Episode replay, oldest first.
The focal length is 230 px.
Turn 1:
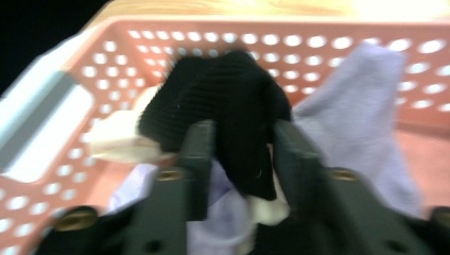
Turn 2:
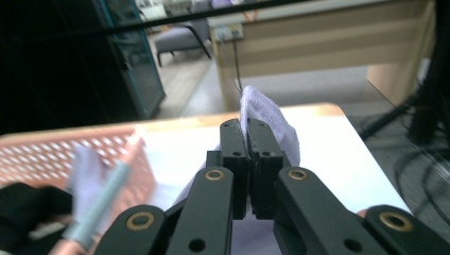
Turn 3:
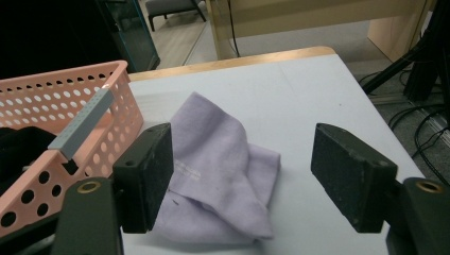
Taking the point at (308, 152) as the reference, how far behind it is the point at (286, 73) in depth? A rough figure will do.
0.11 m
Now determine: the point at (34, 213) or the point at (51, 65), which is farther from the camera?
the point at (51, 65)
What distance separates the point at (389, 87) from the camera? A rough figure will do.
1.24 m
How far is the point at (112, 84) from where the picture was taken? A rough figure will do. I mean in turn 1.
0.21 m
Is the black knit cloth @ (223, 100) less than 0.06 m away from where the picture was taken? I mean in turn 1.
no
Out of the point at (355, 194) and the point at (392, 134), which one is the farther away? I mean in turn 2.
the point at (392, 134)
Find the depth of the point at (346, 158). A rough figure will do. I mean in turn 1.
0.15 m
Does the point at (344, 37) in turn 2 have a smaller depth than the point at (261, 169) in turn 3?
no
